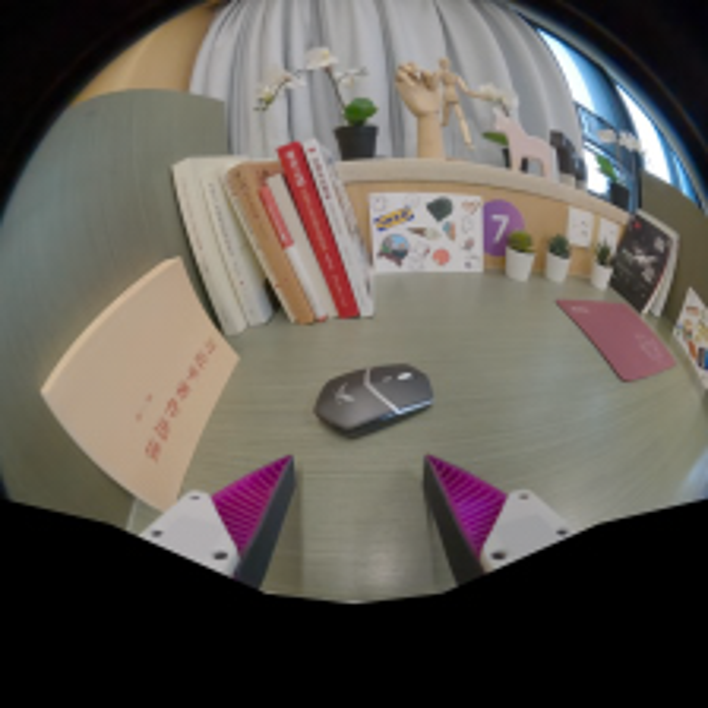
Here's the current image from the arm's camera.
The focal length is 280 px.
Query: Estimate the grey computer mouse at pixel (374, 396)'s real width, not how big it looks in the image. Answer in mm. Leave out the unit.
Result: 53
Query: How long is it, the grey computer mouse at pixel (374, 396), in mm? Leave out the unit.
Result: 100
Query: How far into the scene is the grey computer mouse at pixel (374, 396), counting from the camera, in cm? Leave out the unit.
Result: 23
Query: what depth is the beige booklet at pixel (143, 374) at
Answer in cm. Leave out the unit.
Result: 19
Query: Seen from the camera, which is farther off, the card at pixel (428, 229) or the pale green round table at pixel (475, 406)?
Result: card
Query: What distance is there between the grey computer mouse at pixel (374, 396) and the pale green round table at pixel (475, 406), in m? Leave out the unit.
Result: 0.10
